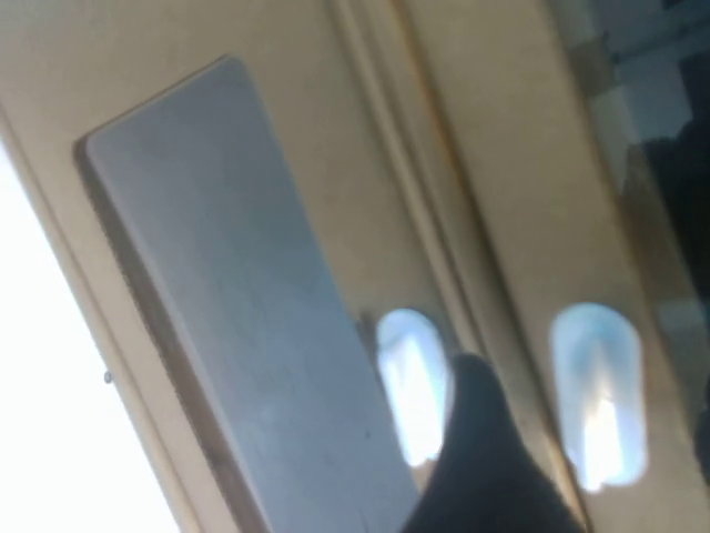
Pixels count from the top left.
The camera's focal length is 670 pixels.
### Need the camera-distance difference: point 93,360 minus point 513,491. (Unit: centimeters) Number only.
17.0

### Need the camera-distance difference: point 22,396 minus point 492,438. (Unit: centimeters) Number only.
13.5

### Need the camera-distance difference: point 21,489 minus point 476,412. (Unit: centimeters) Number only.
12.2

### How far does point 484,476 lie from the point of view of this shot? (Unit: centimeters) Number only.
7.5

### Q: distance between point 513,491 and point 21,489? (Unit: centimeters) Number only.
19.1

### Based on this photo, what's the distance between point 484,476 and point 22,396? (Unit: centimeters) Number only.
18.9

